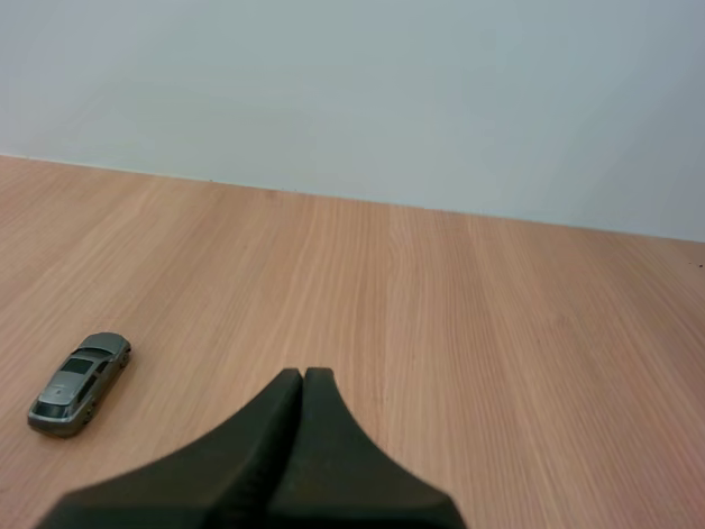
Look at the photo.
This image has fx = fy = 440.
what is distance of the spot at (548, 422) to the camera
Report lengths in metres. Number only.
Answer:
0.266
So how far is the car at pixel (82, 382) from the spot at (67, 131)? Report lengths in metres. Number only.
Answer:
0.355
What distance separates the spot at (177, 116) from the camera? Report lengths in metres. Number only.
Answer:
0.450
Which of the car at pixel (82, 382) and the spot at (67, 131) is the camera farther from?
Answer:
spot at (67, 131)
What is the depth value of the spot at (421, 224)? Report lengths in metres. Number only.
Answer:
0.460
